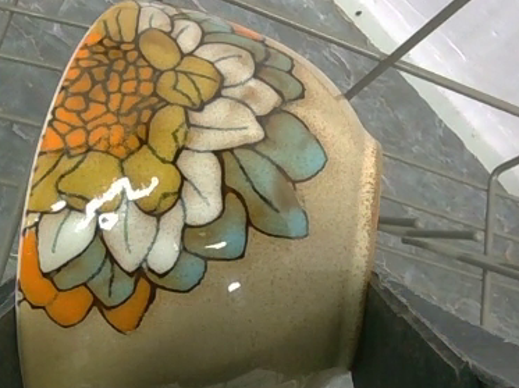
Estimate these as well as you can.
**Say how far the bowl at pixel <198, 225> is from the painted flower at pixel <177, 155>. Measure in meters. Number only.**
0.013

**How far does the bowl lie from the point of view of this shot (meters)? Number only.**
0.105

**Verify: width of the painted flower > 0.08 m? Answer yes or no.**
no

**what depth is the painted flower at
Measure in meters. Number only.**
0.107

